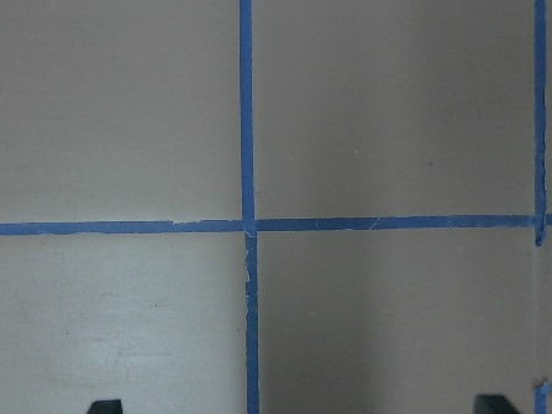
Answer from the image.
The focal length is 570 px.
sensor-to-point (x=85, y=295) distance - 46.6 cm
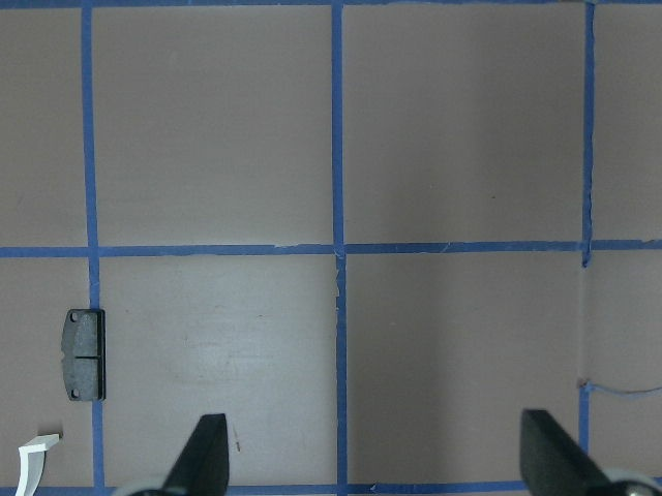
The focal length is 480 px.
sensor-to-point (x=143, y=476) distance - 47.5 cm
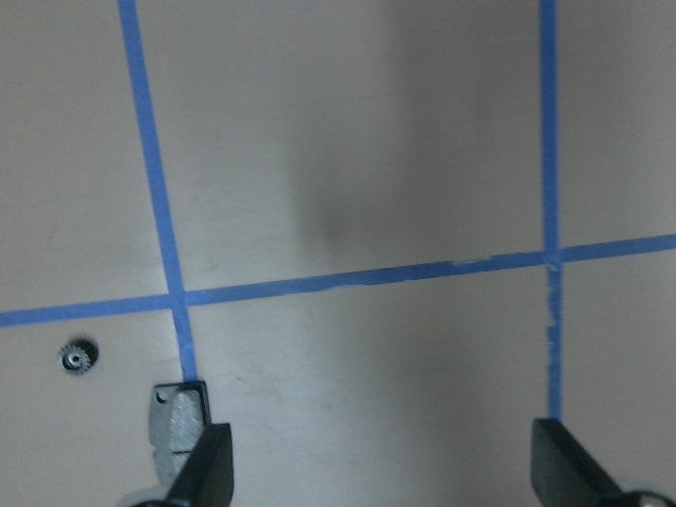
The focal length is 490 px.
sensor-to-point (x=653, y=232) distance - 31.4 cm
